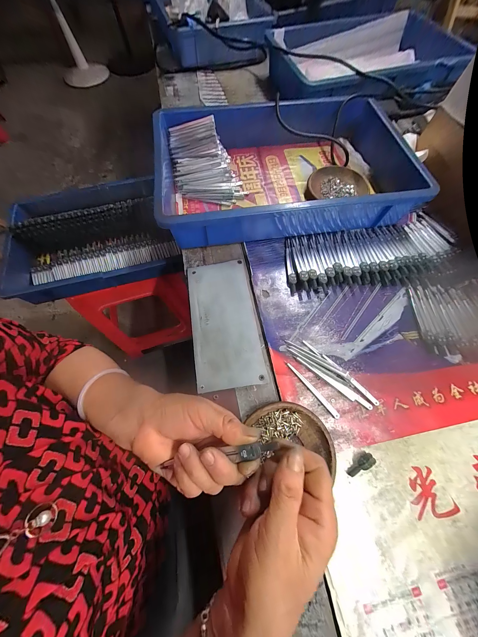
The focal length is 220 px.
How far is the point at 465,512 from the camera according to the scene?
0.805 ft

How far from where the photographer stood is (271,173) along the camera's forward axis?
44.9 cm

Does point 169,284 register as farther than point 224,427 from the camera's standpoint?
Yes

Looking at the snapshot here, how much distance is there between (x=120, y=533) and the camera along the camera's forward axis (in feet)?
0.720

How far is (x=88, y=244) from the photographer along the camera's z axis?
22.25 inches

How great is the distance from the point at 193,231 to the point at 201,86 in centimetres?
58.5

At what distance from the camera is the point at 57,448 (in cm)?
19.9

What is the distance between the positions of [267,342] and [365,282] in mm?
190

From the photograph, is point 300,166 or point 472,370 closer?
point 472,370

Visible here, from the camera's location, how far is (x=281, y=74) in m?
0.549

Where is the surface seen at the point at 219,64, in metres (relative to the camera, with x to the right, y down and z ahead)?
(-0.054, -0.706, 0.605)

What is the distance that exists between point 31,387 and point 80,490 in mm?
109

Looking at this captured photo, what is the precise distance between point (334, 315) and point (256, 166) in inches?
13.98

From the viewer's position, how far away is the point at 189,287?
0.340m

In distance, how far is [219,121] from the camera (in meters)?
0.419

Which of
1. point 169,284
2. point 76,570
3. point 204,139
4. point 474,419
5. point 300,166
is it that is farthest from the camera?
point 169,284

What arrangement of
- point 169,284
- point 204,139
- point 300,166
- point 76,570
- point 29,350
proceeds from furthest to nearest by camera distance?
1. point 169,284
2. point 300,166
3. point 204,139
4. point 29,350
5. point 76,570

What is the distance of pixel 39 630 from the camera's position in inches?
5.58

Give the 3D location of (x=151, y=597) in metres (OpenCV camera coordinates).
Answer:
(-0.113, 0.360, 0.281)

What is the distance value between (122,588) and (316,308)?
0.398 metres

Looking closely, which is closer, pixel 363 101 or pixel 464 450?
pixel 464 450

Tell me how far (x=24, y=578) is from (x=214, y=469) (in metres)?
0.144

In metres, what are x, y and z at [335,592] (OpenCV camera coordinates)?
(0.096, 0.273, 0.217)
